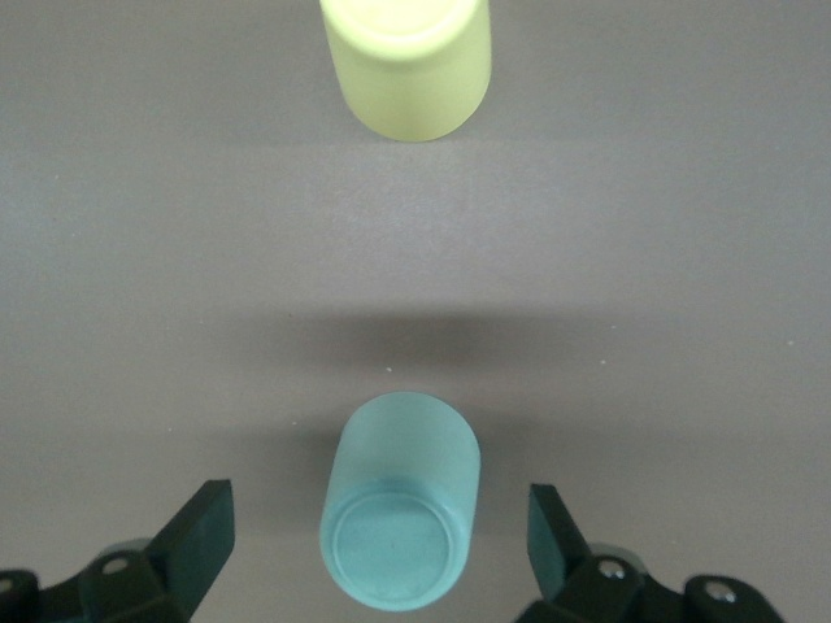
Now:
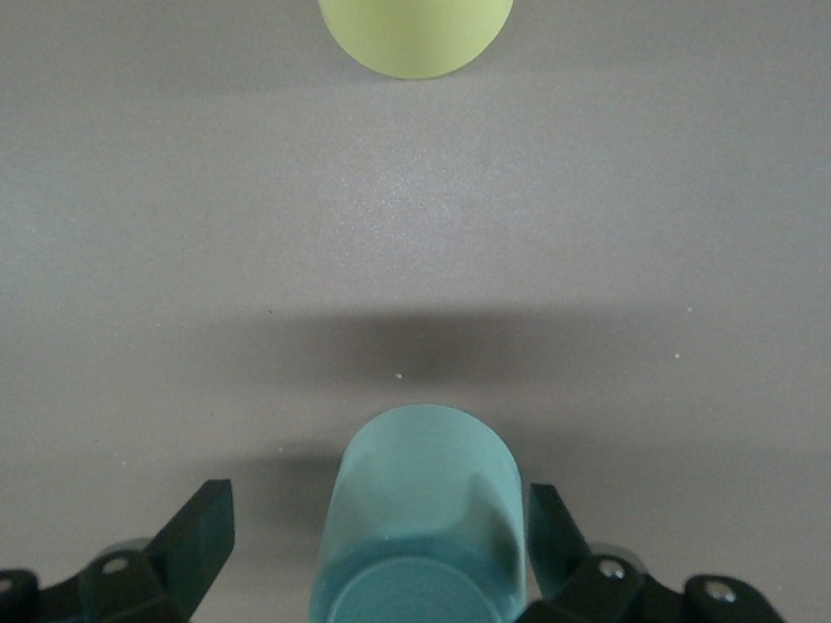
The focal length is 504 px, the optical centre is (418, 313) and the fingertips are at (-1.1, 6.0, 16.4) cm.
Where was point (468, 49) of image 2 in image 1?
[451, 122]
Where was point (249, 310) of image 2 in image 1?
[273, 314]
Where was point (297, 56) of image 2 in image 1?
[318, 119]
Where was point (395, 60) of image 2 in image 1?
[395, 129]
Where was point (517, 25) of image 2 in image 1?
[490, 106]
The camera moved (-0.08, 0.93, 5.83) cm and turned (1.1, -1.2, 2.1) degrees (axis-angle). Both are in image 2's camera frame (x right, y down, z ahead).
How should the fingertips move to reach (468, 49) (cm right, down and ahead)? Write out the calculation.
Same point in image 1: (451, 122)
Lens distortion: small
Corrected for the turn = (451, 122) rotated by (-1.1, 1.2, -2.1) degrees = (455, 131)
Shift in y = 131 - 49 = 82 px
Pixels from centre = 131 - 313 = -182 px
Depth = (focal length * move down - pixels from centre * move ahead) / shift = (504 * 0.93 - (-182) * 5.83) / 82 = (468.72 - (-1061.06)) / 82 = 1529.78 / 82 = 18.7 cm
Right of the camera = (x - centre x) * depth / focal length = (468 - 418) * 18.7 / 504 = 1.9 cm
Down from the camera = (y - centre y) * depth / focal length = (49 - 313) * 18.7 / 504 = -9.8 cm
Offset = (right, down, depth) - fingertips = (1.9, -9.8, 18.7) - (-1.1, 6.0, 16.4) = (3.0, -15.8, 2.3) cm
If I closed now, would that point be between the fingertips? no
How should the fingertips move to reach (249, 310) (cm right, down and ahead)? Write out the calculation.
Same point in image 1: (273, 314)
Lens distortion: small
Corrected for the turn = (273, 314) rotated by (-1.1, 1.2, -2.1) degrees = (285, 329)
Shift in x = 285 - 249 = 36 px
Pixels from centre = 285 - 418 = -133 px
Depth = (focal length * move right - pixels from centre * move ahead) / shift = (504 * (-0.08) - (-133) * 5.83) / 36 = (-40.32 - (-775.39)) / 36 = 735.07 / 36 = 20.4 cm
Right of the camera = (x - centre x) * depth / focal length = (249 - 418) * 20.4 / 504 = -6.8 cm
Down from the camera = (y - centre y) * depth / focal length = (310 - 313) * 20.4 / 504 = -0.1 cm
Offset = (right, down, depth) - fingertips = (-6.8, -0.1, 20.4) - (-1.1, 6.0, 16.4) = (-5.7, -6.1, 4.0) cm
If I closed now, would that point be between the fingertips? no
